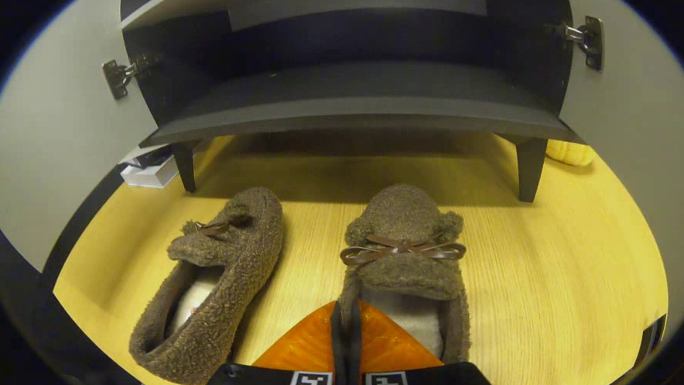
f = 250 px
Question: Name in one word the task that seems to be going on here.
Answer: tidying

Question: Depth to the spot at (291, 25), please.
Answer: 0.352m

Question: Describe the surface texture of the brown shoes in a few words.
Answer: fuzzy and nubby

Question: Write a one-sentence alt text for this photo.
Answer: An orange-fingered gripper holds the edge of one of two brown slip-on shoes in front of an open, dark-shelved cabinet.

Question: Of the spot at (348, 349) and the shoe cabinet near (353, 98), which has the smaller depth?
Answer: the spot at (348, 349)

